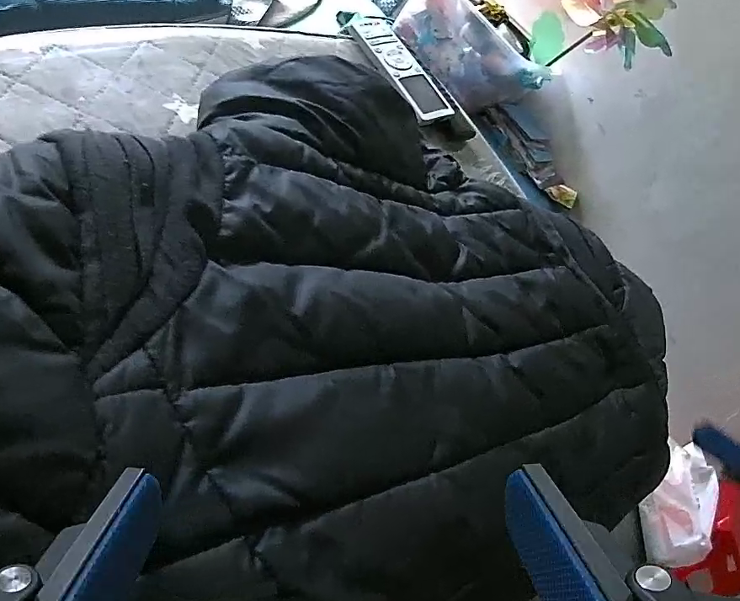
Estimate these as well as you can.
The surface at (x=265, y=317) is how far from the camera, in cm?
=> 21.1
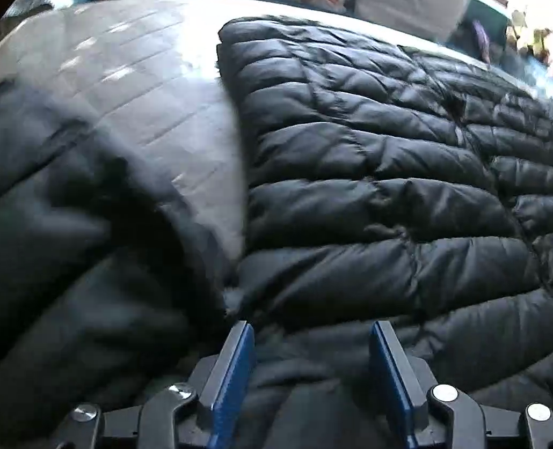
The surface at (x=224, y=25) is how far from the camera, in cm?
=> 36.1
